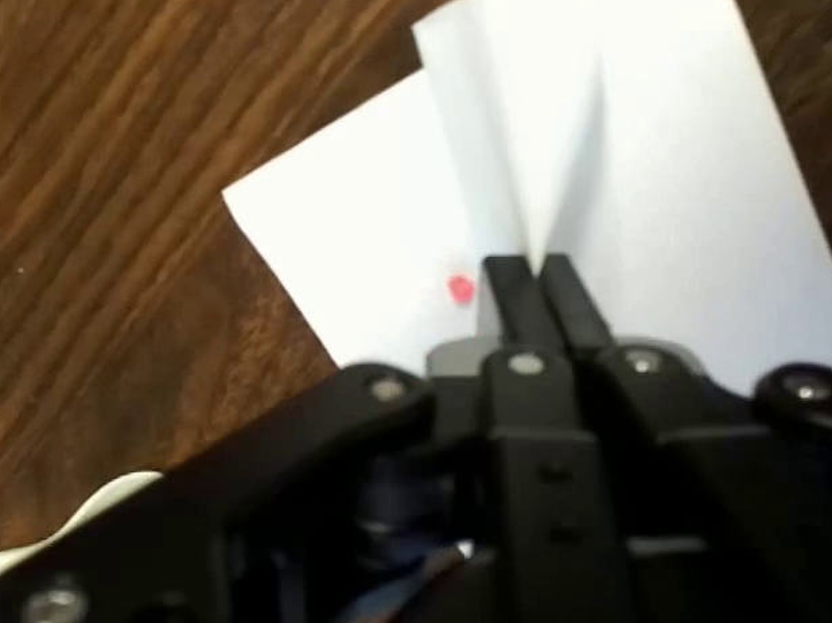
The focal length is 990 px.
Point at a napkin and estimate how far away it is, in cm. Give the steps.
Position in the image: (392, 198)
Opposite edges: (308, 323), (787, 141)
Size in the image = √((787 - 308)² + (323 - 141)²) = 512 px
True size ≈ 11.2 cm
Distance from the camera = focal length × true size / size in the image = 990 × 11.2 / 512 = 21.7 cm
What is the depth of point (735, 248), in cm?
20.4
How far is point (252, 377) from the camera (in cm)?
24.6
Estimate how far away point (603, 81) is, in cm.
19.1
